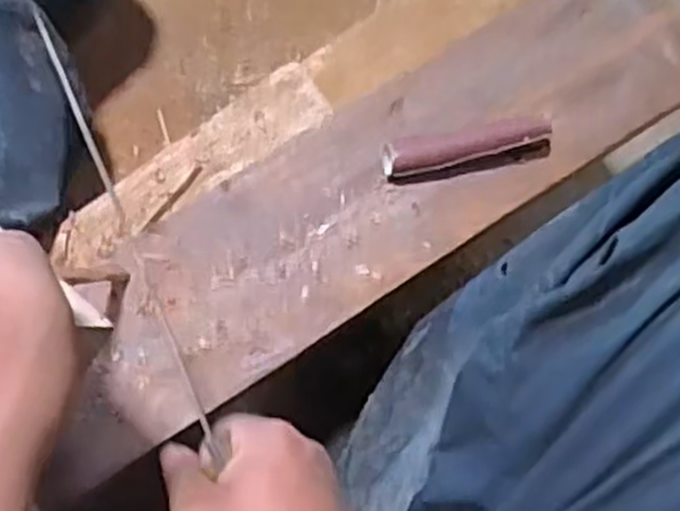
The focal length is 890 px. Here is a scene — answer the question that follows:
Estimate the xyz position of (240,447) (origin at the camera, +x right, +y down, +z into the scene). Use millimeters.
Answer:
(-45, 86, 394)

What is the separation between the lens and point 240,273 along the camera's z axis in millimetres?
521

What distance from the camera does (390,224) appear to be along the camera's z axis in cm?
53.0

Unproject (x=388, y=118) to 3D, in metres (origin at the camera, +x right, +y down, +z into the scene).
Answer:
(0.029, -0.083, 0.545)

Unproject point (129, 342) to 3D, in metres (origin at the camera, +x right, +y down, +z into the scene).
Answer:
(-0.120, 0.050, 0.506)

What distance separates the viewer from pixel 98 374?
0.504 metres

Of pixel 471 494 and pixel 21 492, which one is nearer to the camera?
pixel 21 492

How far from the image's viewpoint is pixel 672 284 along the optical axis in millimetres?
329

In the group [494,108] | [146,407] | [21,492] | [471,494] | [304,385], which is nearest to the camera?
[21,492]

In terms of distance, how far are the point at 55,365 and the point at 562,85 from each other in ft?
1.245

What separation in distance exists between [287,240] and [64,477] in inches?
7.29

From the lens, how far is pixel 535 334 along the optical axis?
366 mm

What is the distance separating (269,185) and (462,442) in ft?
0.687

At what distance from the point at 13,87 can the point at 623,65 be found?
1.264ft

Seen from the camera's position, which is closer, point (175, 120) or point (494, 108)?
point (494, 108)

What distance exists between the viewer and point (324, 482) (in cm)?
38.4

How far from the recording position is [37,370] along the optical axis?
282 mm

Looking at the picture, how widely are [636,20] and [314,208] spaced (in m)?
0.237

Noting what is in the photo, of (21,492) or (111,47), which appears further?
(111,47)

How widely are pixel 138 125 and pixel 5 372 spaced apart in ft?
1.534

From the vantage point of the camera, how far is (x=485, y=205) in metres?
0.537

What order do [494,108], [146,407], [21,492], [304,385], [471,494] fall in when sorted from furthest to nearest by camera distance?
[304,385] > [494,108] > [146,407] > [471,494] > [21,492]

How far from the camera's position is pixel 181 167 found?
0.590m
